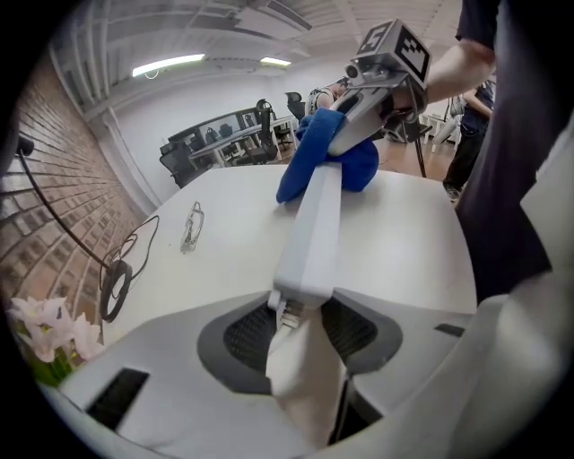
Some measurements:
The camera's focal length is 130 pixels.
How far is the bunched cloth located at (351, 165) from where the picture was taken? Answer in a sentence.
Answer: I'd estimate 16.2cm.
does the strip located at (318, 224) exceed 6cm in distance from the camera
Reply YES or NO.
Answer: YES
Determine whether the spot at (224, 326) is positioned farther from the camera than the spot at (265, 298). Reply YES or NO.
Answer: NO
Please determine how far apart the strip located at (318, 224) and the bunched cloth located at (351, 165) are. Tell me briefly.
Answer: Estimated: 10.8cm.
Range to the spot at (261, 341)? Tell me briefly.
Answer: Depth: 7.5cm.
